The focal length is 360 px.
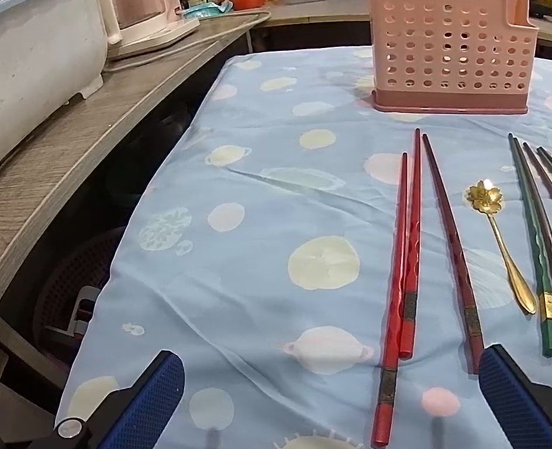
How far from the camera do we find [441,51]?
12.11 inches

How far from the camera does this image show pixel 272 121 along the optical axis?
38.6 centimetres

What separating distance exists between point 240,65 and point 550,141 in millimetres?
476

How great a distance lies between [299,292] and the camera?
214 millimetres

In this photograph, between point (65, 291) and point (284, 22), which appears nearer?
point (65, 291)

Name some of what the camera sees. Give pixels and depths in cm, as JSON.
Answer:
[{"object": "gold flower spoon", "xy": [500, 239], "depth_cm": 21.0}, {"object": "pink perforated utensil holder", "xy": [450, 45], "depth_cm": 30.0}, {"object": "wooden counter", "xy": [35, 168], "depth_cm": 30.1}, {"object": "blue tablecloth", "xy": [268, 227], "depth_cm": 26.1}, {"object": "pink kettle", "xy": [147, 4], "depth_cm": 61.7}]

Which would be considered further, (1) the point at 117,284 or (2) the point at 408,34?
(2) the point at 408,34

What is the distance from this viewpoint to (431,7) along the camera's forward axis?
279mm

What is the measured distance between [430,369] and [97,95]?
492 millimetres

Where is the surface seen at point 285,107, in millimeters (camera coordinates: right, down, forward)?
(9, -137, 408)

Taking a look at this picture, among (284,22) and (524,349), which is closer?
(524,349)

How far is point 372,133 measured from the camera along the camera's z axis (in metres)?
0.333

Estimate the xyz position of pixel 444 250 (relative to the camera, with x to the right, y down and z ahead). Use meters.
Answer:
(0.108, 0.016, 0.214)

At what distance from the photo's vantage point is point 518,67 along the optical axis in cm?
29.8

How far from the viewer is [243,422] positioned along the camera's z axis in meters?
0.161

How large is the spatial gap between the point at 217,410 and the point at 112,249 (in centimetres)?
52.8

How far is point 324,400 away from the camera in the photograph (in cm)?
16.2

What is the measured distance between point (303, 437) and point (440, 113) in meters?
0.339
